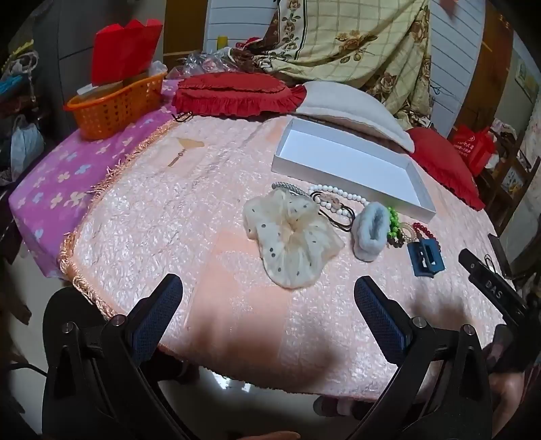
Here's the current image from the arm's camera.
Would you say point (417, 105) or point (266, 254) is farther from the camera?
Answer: point (417, 105)
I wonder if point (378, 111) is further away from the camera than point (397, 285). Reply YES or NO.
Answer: YES
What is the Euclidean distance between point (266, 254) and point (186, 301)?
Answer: 9.9 cm
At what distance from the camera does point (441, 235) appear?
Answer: 31.2 cm
